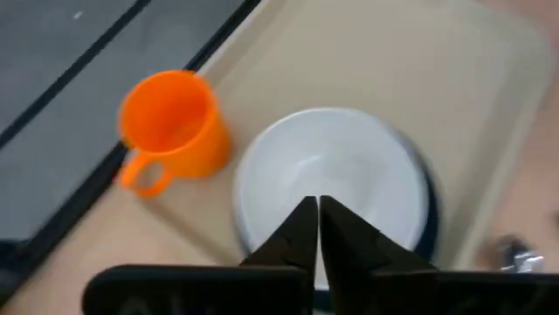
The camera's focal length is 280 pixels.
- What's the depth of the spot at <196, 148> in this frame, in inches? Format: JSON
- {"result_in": 9.9}
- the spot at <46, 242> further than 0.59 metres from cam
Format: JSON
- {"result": false}
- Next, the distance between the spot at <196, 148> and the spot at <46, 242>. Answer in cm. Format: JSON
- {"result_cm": 20.8}
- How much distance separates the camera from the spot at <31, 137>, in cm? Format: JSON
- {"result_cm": 140.0}
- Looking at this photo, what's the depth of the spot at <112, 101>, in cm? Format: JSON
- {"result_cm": 143.8}
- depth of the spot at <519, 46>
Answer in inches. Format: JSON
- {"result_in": 14.0}
